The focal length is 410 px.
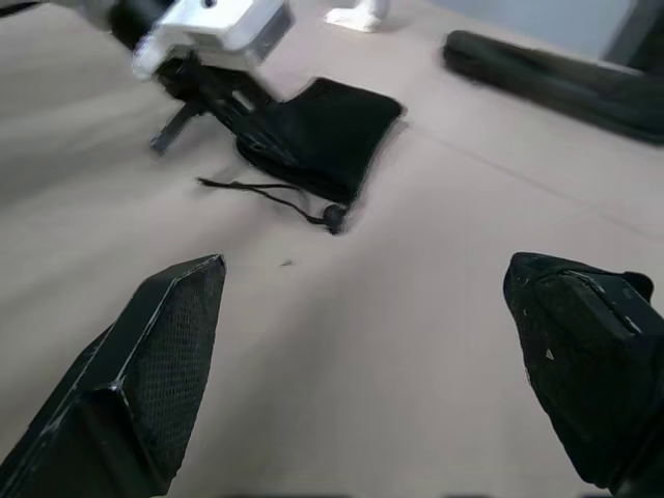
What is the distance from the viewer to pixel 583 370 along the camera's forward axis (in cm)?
6.9

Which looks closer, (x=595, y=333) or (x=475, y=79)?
(x=595, y=333)

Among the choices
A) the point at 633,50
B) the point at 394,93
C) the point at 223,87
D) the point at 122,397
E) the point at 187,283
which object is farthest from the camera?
the point at 633,50

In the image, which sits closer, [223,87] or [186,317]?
[186,317]

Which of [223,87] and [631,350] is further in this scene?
[223,87]

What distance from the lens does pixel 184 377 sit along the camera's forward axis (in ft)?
0.243

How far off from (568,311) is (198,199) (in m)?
0.241

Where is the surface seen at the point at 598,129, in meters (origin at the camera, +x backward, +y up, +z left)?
(-0.434, 0.128, -0.288)

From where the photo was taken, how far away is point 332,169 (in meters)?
0.293

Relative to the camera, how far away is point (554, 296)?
0.255ft

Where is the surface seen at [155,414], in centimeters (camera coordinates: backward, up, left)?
(-6.3, -2.6, 2.7)

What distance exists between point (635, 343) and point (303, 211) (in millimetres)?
229

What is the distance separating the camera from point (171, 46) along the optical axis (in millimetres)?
237

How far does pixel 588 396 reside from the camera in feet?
0.223

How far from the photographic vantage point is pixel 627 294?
70 mm

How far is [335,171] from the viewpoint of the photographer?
29.1cm

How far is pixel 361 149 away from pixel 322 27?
11.71 inches

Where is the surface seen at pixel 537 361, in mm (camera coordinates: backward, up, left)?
(-83, -23, -43)

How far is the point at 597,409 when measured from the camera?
2.61 inches

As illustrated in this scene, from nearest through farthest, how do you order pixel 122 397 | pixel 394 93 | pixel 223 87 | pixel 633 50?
pixel 122 397 → pixel 223 87 → pixel 394 93 → pixel 633 50
